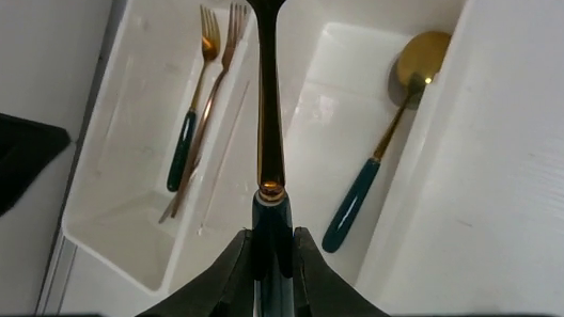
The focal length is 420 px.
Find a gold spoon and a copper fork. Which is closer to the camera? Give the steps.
Gold spoon: pixel (420, 62), depth: about 29.7 cm
Copper fork: pixel (210, 46), depth: about 41.8 cm
Depths: 29.7 < 41.8
Answer: gold spoon
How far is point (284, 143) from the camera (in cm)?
37.5
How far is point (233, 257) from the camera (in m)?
0.113
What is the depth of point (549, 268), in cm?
27.8
